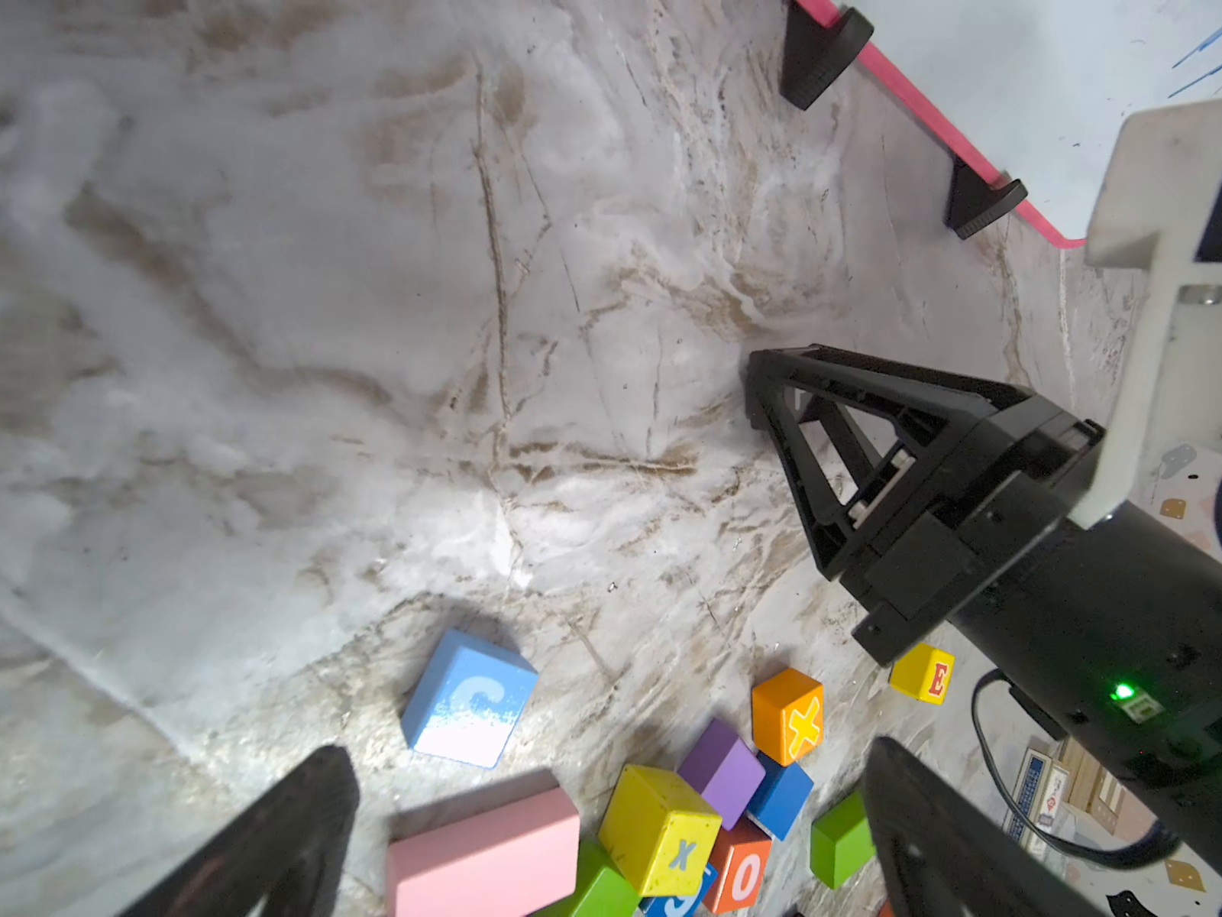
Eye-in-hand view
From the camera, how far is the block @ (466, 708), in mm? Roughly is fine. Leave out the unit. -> 152
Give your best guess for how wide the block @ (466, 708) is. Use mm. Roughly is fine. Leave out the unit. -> 32
